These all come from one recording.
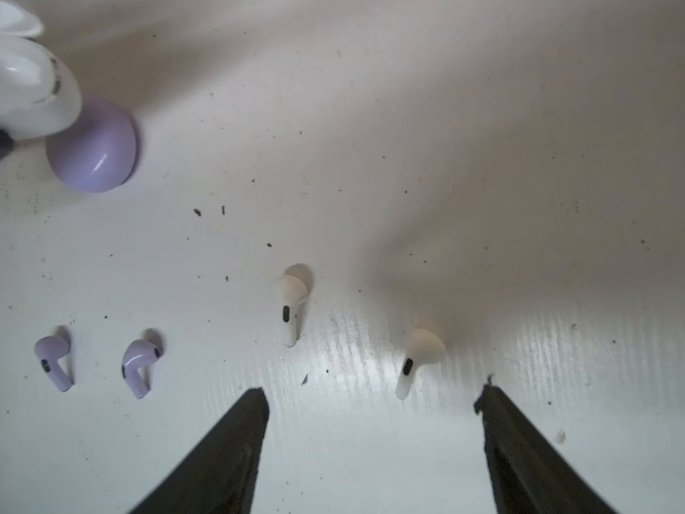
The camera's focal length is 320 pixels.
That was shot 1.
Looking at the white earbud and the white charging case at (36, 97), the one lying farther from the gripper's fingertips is the white charging case.
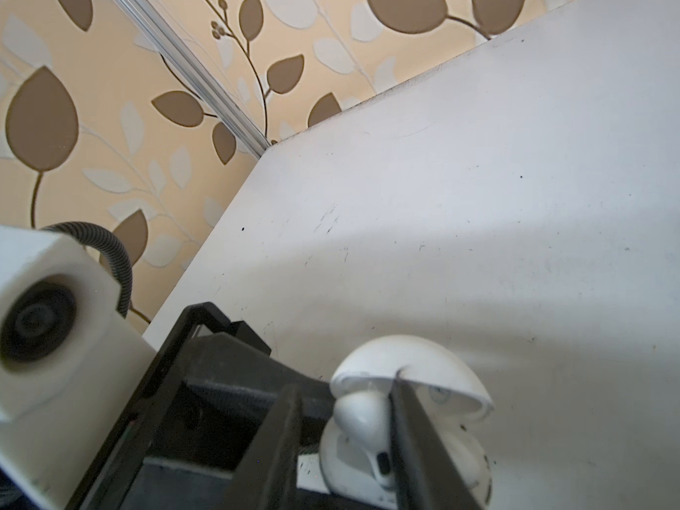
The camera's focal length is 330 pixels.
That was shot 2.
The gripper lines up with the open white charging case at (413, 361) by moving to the right.
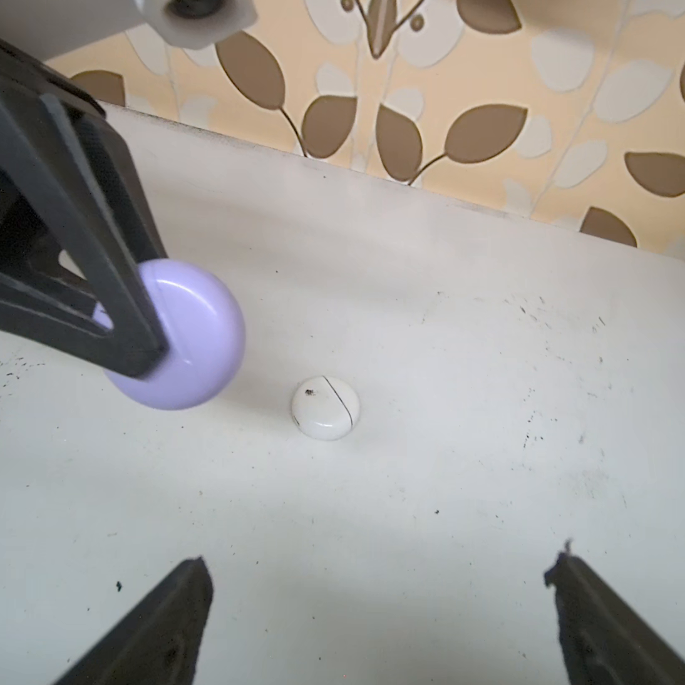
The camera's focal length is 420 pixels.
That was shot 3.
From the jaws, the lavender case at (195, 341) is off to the left as seen in the photo.
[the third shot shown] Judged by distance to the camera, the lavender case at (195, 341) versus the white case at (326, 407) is closer.
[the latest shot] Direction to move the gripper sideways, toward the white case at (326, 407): left.
